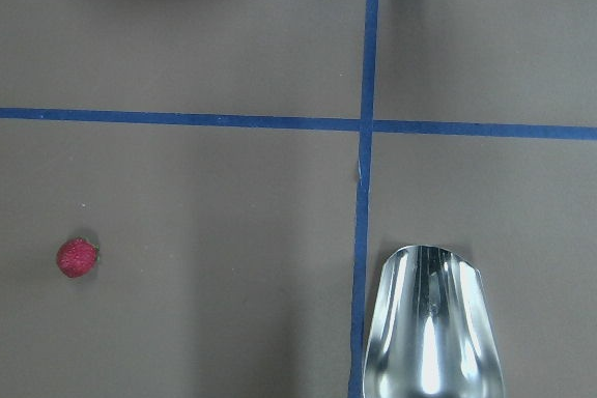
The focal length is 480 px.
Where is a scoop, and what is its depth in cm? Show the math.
Location: (431, 329)
Edge pixels: (371, 323), (489, 323)
Apparent span = 489 - 371 = 118 px
Physical span ≈ 8.6 cm
Distance from the camera = focal length × physical span / apparent span = 480 × 8.6 / 118 = 35.0 cm
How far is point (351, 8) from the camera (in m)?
0.399
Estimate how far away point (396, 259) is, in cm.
37.1
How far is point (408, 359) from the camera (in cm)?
35.3
